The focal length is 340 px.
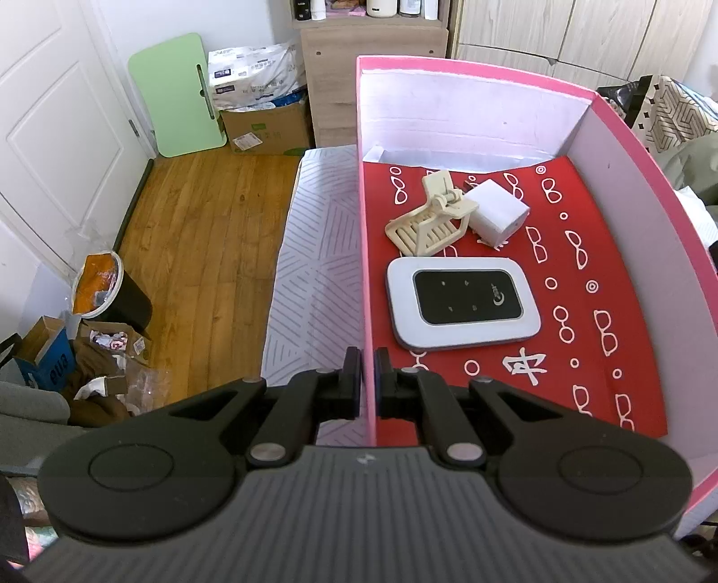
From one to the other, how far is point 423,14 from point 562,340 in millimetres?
1038

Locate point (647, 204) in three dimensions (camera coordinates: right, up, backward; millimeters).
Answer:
(196, 51, -165)

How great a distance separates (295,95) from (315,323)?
1.16 metres

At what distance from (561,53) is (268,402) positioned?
1231 mm

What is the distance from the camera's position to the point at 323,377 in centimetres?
10.5

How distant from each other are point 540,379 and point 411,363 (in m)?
0.08

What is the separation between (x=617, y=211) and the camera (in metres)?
0.20

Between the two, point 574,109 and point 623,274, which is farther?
point 574,109

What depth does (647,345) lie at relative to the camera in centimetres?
16.5

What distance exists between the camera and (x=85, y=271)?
67.5 centimetres

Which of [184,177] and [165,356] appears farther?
[184,177]

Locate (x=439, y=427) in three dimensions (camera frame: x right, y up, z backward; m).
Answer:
(0.017, -0.033, -0.068)

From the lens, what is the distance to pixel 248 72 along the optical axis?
0.93 meters

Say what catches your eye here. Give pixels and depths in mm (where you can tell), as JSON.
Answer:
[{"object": "pink box", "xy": [366, 268]}, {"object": "beige clip stand", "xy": [430, 220], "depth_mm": 199}, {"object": "white charger cube", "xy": [496, 213], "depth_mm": 215}, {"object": "bin", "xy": [112, 295], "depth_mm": 735}]

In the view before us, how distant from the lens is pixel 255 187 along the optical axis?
121.0cm

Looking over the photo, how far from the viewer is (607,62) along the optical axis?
756mm

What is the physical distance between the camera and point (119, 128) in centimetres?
103.2

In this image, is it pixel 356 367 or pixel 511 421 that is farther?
pixel 356 367
